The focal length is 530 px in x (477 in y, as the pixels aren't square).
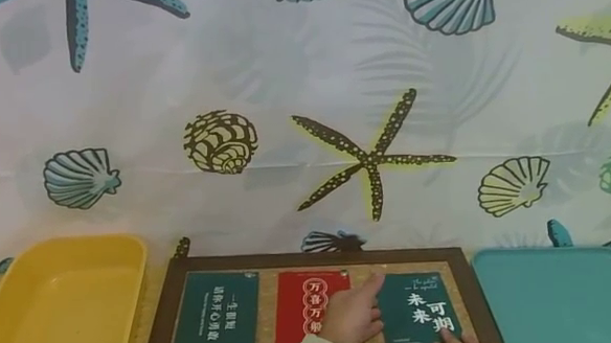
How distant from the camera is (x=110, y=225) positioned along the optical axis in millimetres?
686

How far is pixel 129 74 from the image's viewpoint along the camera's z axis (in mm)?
529

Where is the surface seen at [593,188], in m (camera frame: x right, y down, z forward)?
(0.371, 0.024, 0.670)

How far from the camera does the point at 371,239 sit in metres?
0.713

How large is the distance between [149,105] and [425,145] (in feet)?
1.033

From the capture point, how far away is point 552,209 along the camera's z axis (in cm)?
69.4

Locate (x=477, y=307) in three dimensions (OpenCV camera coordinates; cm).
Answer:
(20.9, 18.3, 64.4)

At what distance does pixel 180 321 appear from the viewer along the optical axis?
63.3 centimetres

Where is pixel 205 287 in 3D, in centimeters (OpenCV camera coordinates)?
(-12.7, 16.3, 67.8)

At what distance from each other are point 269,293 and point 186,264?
4.93 inches

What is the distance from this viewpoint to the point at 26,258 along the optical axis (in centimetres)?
65.7

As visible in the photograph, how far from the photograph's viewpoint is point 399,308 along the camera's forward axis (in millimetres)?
639

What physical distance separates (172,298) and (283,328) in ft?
0.482

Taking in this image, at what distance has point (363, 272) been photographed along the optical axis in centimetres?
69.8

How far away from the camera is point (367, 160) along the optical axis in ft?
2.042
